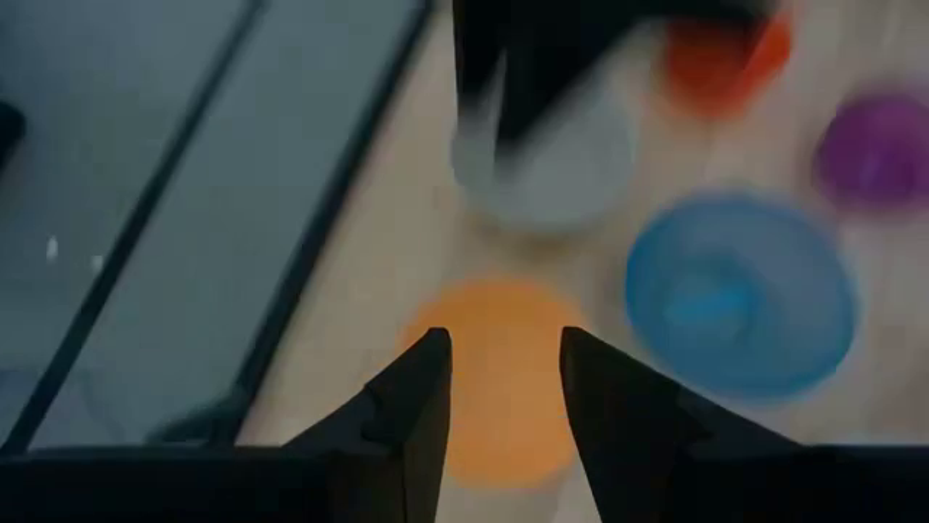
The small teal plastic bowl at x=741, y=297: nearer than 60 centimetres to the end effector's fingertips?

Yep.

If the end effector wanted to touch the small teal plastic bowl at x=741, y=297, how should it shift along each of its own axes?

Right 23.3 centimetres, then down 11.3 centimetres, then forward 28.8 centimetres.

